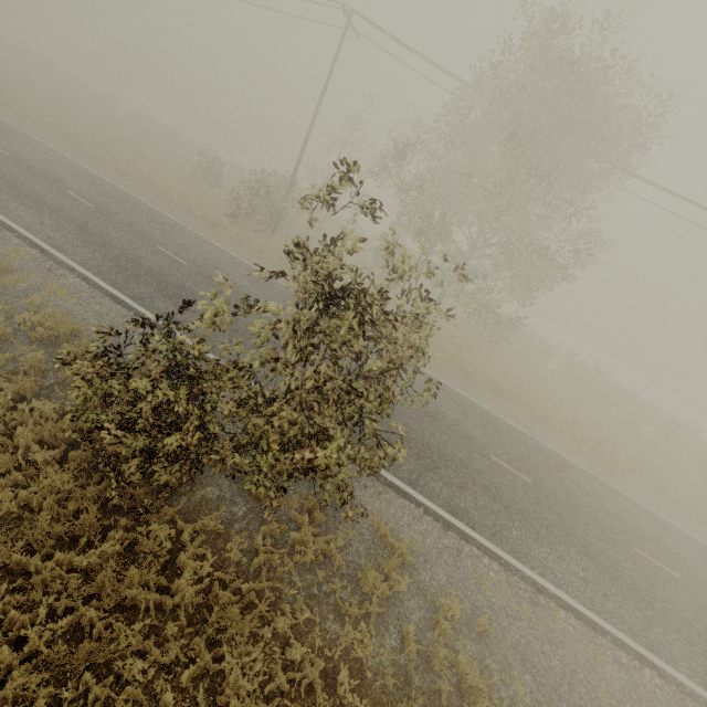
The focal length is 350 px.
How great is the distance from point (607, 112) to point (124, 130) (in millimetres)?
34014

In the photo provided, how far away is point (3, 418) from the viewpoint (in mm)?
6301

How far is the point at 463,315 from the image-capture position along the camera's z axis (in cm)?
2645

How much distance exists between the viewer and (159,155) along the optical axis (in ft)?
90.6

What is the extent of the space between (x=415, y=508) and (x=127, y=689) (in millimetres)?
6299

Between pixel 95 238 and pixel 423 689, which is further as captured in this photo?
pixel 95 238

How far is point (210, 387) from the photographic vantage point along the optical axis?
5211 mm

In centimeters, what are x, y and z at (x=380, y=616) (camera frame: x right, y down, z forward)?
(49, 482, 646)

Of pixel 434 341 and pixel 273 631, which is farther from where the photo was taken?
pixel 434 341

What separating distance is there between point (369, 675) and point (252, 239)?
2062 centimetres

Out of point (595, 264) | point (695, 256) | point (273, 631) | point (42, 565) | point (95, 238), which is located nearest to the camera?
point (42, 565)

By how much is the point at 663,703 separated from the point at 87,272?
1818cm

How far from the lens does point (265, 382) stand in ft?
33.7

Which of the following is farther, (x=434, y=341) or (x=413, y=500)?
(x=434, y=341)

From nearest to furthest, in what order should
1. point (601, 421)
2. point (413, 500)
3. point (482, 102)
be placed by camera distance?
point (413, 500), point (482, 102), point (601, 421)

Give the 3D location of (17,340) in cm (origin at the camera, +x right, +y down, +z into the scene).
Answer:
(-766, -29, 805)

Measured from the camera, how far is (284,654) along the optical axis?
556 centimetres

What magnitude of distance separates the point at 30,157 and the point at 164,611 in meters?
20.8

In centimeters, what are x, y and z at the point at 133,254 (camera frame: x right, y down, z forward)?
(-807, -362, 1295)

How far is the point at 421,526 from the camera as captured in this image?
28.1 feet
